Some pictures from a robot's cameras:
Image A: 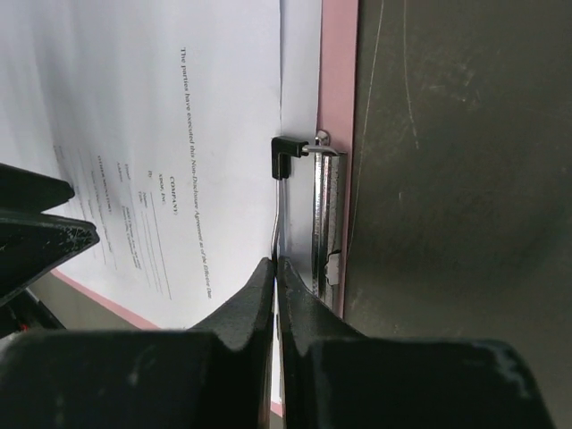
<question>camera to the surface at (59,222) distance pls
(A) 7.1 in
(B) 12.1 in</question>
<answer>A</answer>
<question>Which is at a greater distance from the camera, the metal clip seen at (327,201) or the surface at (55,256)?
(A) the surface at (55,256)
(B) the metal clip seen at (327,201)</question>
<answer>A</answer>
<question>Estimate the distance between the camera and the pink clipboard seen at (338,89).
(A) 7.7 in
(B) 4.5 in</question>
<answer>B</answer>
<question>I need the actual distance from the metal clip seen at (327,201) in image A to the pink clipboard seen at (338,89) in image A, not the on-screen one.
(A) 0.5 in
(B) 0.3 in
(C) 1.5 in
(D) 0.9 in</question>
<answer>C</answer>
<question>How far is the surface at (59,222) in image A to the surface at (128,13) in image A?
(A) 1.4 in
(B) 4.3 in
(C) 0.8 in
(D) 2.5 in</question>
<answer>B</answer>
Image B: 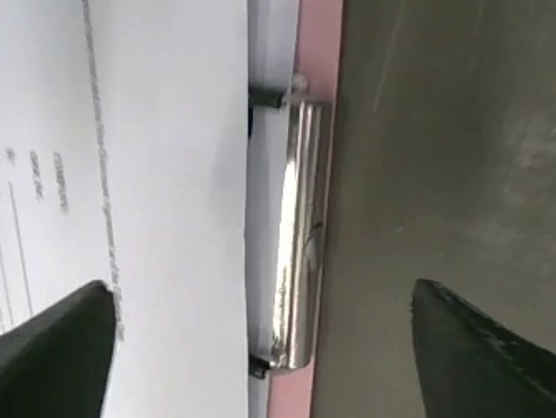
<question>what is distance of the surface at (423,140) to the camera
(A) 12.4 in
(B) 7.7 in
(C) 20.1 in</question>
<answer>B</answer>
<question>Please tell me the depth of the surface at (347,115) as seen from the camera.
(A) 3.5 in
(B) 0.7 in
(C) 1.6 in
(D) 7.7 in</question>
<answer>D</answer>
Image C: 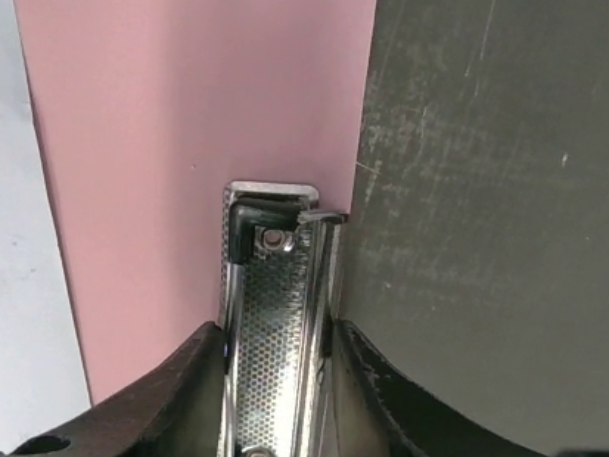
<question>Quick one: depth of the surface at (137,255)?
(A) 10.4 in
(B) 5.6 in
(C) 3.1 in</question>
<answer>B</answer>
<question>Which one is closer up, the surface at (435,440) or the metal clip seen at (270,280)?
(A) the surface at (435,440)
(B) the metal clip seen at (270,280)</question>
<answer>A</answer>
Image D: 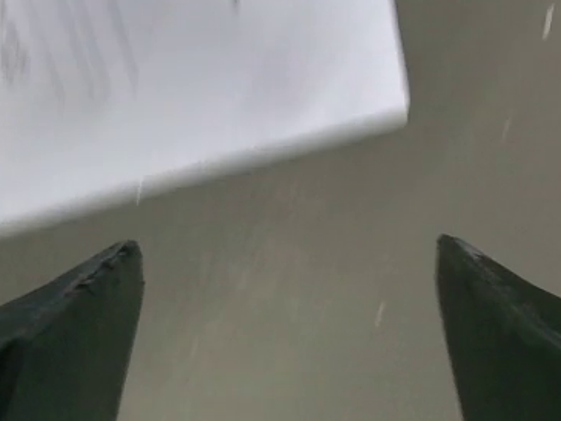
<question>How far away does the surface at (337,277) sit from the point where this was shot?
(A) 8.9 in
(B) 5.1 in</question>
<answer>A</answer>
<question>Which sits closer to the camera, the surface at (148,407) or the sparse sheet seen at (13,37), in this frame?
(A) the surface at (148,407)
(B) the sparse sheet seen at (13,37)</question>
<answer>B</answer>
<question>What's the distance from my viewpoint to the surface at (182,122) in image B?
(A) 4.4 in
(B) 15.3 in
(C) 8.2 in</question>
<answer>C</answer>
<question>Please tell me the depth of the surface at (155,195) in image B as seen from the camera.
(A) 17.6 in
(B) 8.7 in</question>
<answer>B</answer>
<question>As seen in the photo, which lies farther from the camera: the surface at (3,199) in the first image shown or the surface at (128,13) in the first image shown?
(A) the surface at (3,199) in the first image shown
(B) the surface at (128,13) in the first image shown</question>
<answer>A</answer>
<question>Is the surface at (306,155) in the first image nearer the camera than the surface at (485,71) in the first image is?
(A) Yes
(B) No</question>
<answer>B</answer>
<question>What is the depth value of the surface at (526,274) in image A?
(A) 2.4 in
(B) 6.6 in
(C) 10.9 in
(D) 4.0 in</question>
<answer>D</answer>
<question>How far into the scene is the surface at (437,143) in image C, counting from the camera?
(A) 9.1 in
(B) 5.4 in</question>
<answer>B</answer>
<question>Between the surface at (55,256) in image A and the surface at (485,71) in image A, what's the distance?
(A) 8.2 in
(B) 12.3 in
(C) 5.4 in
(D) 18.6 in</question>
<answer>A</answer>
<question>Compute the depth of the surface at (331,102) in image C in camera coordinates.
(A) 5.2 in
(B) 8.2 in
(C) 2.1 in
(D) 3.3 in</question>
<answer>A</answer>
